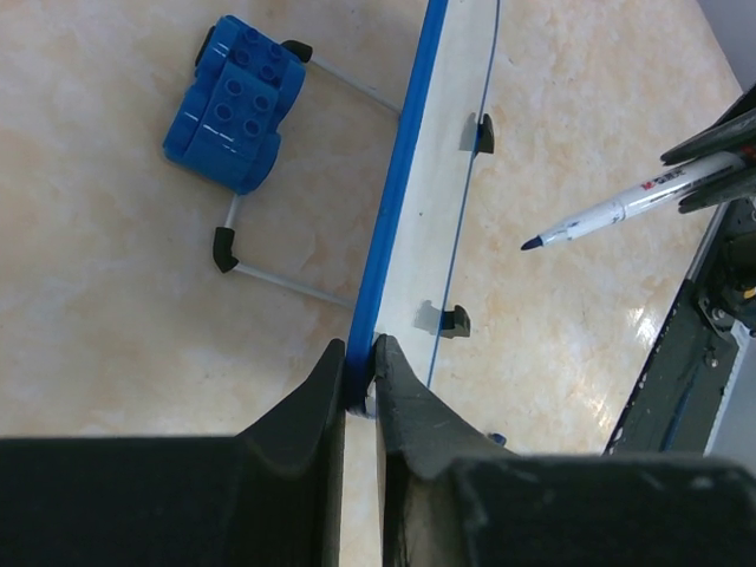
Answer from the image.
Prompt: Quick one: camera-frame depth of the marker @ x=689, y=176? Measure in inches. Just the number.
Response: 6.7

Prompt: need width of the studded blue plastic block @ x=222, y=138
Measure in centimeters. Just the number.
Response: 4.8

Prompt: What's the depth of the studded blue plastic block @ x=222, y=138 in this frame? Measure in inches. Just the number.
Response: 10.2

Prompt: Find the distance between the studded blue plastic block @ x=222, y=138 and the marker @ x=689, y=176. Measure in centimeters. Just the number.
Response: 20.5

